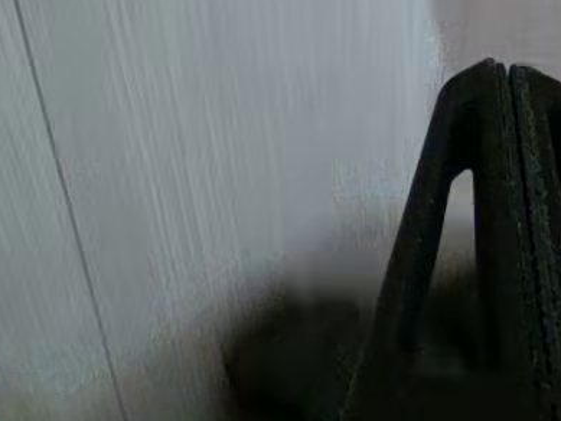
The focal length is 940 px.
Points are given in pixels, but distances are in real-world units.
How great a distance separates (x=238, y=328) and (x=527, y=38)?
19.2cm

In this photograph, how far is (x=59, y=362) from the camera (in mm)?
343

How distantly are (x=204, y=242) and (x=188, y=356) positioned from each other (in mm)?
56

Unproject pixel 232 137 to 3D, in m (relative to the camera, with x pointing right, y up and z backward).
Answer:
(-0.016, 0.026, -0.339)

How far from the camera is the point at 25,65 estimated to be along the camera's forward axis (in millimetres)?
267

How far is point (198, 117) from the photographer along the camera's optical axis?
1.058 feet

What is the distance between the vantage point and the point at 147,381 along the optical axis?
1.241 ft

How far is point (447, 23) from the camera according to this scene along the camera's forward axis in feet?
1.280

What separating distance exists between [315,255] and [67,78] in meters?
0.160

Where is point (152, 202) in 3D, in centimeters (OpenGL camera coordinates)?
(-4.2, 0.3, -33.0)

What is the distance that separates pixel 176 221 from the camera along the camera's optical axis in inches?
13.50

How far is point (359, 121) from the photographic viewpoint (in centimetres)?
38.3

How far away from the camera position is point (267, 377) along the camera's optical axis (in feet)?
1.263

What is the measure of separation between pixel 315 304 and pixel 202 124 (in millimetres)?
121

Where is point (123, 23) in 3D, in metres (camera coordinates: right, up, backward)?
(-0.045, 0.055, -0.280)

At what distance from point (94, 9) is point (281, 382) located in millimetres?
174

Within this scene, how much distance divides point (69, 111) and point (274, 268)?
0.134 m

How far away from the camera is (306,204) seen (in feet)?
1.265
